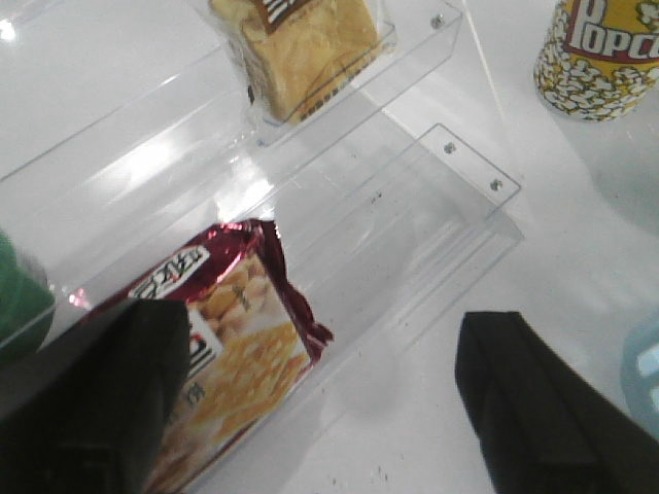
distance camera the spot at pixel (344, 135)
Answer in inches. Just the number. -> 17
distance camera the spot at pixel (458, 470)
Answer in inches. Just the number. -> 12
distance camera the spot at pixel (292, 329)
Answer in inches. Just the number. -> 11
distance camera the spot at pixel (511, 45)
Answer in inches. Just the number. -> 18
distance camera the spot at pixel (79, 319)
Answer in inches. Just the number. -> 9
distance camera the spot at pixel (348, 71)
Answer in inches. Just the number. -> 11
